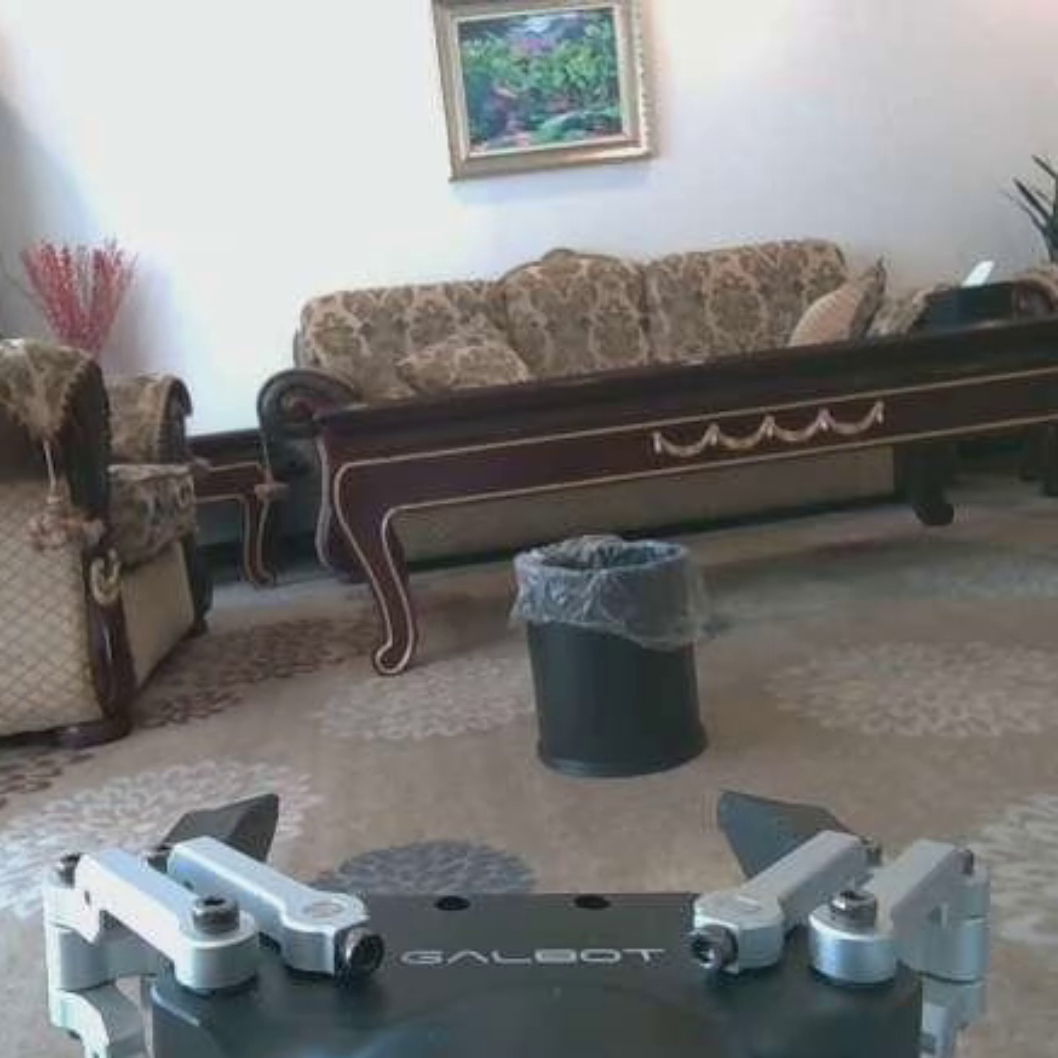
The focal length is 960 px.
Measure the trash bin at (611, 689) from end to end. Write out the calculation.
True span ≈ 31.8 cm
Opposite edges: (611, 538), (611, 775)
Apparent span = 775 - 538 = 237 px
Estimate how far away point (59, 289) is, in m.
3.372
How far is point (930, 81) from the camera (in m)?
3.717
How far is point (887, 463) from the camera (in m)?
2.940
